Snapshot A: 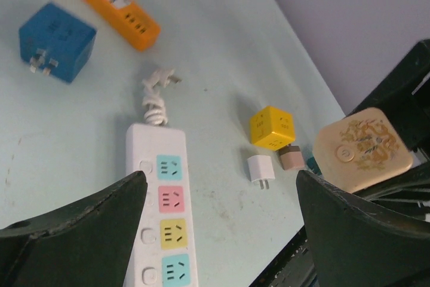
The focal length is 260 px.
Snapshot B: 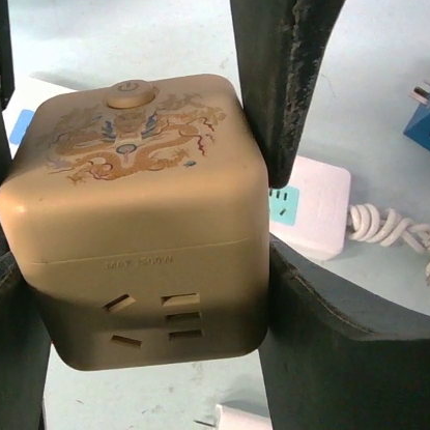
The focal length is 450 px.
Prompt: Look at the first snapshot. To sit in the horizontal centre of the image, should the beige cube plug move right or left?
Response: left

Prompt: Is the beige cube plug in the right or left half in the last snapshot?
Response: left

